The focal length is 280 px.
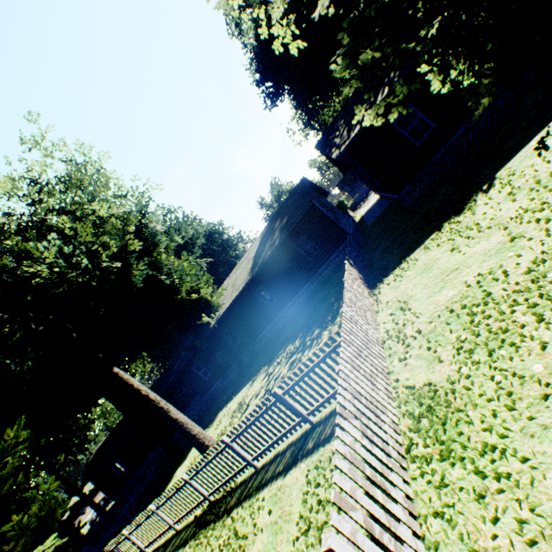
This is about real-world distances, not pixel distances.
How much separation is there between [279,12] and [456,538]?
18.2 feet

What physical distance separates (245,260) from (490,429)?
22.1 m

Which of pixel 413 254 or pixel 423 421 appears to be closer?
pixel 423 421

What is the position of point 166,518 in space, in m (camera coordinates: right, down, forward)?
(-3.90, 8.67, 9.86)

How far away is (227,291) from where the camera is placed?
24.0 metres

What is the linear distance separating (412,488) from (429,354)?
7.60 ft

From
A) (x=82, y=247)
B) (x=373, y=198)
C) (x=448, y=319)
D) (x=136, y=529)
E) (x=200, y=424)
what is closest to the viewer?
(x=448, y=319)

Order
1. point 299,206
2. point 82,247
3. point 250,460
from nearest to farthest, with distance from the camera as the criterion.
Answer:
1. point 250,460
2. point 82,247
3. point 299,206

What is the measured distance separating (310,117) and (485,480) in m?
42.3

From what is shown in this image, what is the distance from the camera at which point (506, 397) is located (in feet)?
11.1

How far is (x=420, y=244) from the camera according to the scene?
9578mm

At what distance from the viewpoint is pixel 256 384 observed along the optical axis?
1589 centimetres

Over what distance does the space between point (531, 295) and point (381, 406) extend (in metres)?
2.80

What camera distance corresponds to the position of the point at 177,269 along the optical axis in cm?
2409

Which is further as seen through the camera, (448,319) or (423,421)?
(448,319)

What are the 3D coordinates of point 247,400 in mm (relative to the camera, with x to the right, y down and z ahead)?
(-1576, 6798, 15055)

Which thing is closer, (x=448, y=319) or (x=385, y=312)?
(x=448, y=319)

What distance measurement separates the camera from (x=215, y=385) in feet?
82.4

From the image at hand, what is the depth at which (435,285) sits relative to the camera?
674cm

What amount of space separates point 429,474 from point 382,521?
1103 millimetres

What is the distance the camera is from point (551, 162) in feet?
20.5

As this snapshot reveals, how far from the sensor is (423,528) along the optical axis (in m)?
3.14

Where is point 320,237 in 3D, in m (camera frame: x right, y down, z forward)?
(3.06, -2.64, 19.00)
